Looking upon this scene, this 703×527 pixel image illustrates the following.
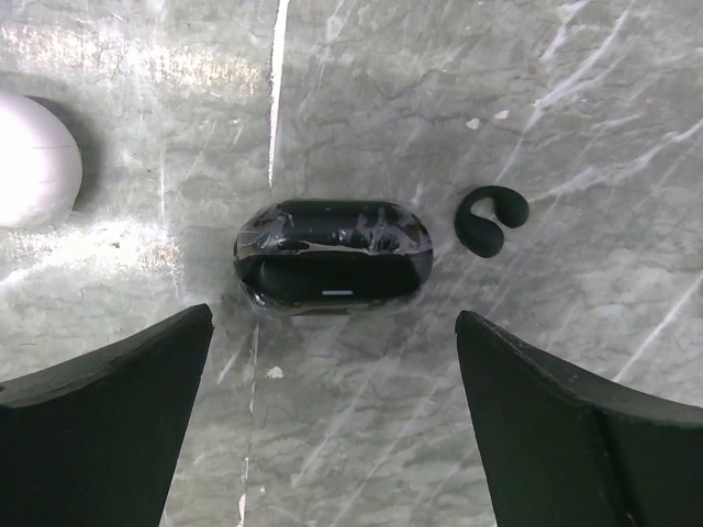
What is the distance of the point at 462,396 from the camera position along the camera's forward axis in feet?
0.62

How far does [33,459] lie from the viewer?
0.07 metres

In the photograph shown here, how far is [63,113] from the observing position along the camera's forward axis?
13.5 cm

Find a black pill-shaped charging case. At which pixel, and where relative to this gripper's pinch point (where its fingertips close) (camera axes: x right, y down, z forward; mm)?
(333, 258), offset (1, -20, -14)

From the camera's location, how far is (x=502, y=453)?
0.341ft

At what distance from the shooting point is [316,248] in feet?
0.44

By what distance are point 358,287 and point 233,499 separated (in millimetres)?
125

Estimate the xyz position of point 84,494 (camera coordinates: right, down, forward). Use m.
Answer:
(-0.050, 0.043, 0.080)

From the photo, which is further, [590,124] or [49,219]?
[590,124]

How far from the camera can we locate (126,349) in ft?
0.33

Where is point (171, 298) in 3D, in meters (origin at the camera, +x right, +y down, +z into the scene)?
(-0.066, 0.012, 0.159)

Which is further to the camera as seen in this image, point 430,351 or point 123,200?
point 430,351

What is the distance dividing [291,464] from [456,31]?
18.4 cm

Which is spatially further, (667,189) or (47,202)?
(667,189)

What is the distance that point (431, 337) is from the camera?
0.18 meters

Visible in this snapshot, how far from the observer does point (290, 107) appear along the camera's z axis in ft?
0.47

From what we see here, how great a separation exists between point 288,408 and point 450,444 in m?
0.08

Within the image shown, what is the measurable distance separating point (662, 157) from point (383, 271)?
12.0cm
